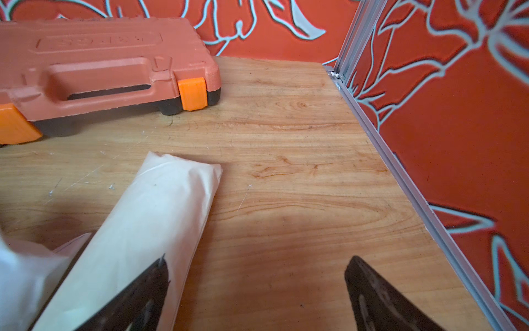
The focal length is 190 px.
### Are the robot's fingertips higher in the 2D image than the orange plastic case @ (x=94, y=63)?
No.

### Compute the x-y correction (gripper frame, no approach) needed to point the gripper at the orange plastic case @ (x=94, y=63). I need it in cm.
19.5 centimetres left, 8.7 centimetres up.

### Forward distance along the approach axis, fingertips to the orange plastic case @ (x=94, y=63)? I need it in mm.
Approx. 178 millimetres.

